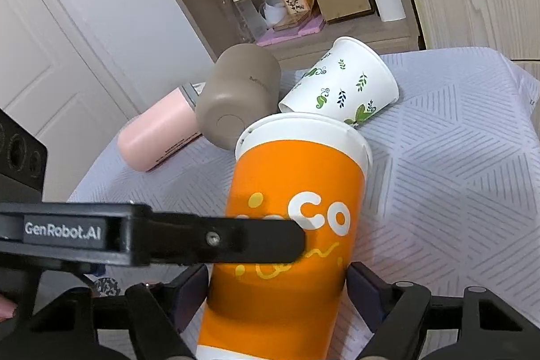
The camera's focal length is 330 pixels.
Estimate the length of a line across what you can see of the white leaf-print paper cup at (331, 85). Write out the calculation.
Actual size ≈ 6.1 cm
Edge pixels: (312, 67), (367, 119)
Size in the image = √((367 − 312)² + (119 − 67)²) = 76 px
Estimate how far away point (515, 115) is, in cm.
20.6
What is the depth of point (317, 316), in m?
0.13
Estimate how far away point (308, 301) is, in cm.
12.5
